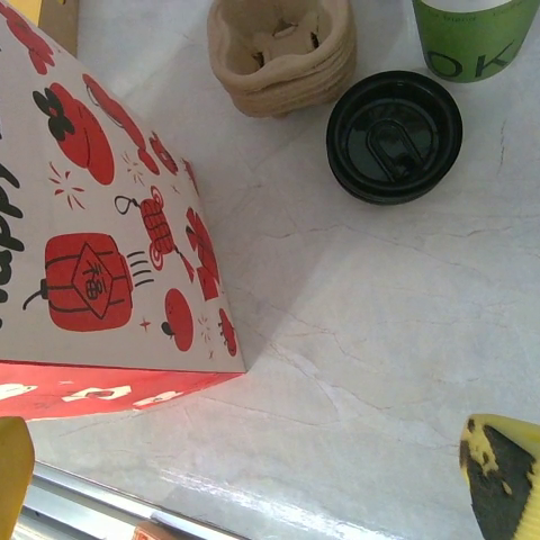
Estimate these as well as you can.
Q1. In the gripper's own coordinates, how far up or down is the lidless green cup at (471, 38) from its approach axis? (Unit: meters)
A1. Move 0.082m up.

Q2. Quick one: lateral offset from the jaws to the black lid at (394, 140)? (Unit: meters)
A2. 0.112m to the right, roughly.

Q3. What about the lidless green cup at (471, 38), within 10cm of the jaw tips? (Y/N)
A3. N.

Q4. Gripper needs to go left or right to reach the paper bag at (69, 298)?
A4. My answer: left.

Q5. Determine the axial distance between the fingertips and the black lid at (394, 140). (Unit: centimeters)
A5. About 26.5cm, forward only.

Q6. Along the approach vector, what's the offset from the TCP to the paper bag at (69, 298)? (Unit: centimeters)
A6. Around 8.6cm to go.

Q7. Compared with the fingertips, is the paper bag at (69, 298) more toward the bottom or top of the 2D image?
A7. The paper bag at (69, 298) is closer to the top edge than the fingertips.

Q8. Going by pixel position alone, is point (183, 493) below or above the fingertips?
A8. In the photo, point (183, 493) is below the fingertips.

